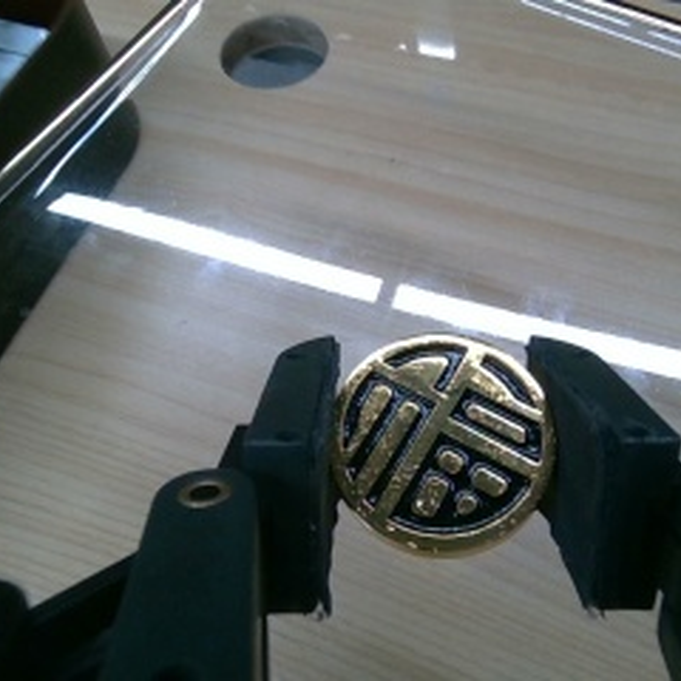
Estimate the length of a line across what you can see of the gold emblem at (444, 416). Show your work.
Actual span ≈ 2.9 cm
Endpoints: (444, 336), (444, 551)
Span in pixels = 551 − 336 = 215 px
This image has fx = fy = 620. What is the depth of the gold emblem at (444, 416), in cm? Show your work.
Distance from the camera = focal length × actual span ÷ span in pixels = 620 × 2.9 ÷ 215 = 8.4 cm
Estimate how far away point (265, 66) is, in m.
0.283
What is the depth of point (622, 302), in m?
0.219
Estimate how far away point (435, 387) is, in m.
0.085
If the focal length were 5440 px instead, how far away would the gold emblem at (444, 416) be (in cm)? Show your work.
Distance from the camera = focal length × actual span ÷ span in pixels = 5440 × 2.9 ÷ 215 = 73.4 cm
